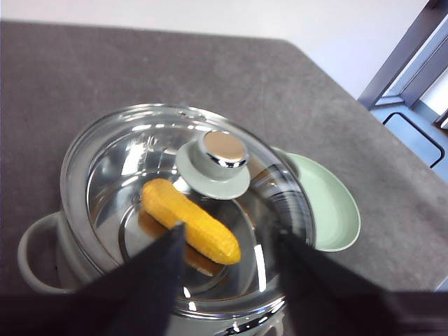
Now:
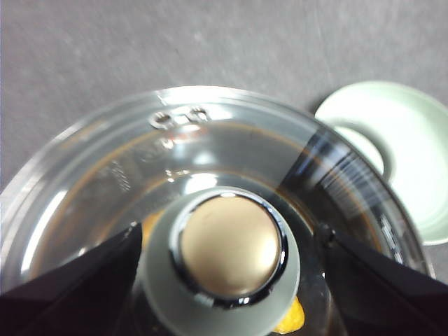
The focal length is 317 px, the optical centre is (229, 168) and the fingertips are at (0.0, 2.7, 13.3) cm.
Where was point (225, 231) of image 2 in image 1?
[223, 140]
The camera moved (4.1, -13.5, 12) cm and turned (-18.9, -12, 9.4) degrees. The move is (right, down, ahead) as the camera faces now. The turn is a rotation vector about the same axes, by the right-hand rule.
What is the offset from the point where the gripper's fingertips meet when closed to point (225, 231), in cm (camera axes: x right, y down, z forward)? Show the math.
In image 1: (223, 140)
Lens distortion: small
Corrected for the turn = (223, 140) rotated by (18.9, 12, -9.4) degrees = (279, 21)
Shift in y = 21 - 231 = -210 px
Pixels from centre = 21 - 168 = -147 px
Depth = (focal length * move down - pixels from centre * move ahead) / shift = (317 * (-13.5) - (-147) * 12) / (-210) = (-4279.5 - (-1764)) / (-210) = -2515.5 / (-210) = 12.0 cm
Right of the camera = (x - centre x) * depth / focal length = (225 - 229) * 12.0 / 317 = -0.2 cm
Down from the camera = (y - centre y) * depth / focal length = (231 - 168) * 12.0 / 317 = 2.4 cm
Offset = (right, down, depth) - fingertips = (-0.2, 2.4, 12.0) - (0.0, 2.7, 13.3) = (-0.2, -0.3, -1.3) cm
Between the fingers? yes
